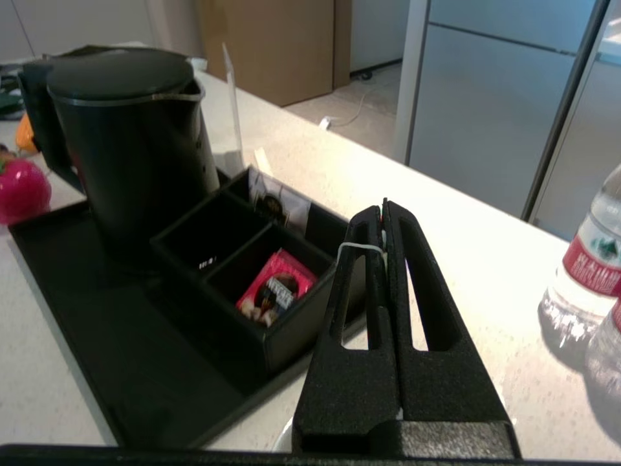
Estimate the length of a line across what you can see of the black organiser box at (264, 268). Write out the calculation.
Actual span ≈ 17.0 cm
Edge pixels: (188, 326), (336, 215)
Span in pixels = √((336 − 188)² + (326 − 215)²) = 185 px
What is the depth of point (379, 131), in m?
2.54
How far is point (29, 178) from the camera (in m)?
0.48
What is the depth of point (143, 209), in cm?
39.2
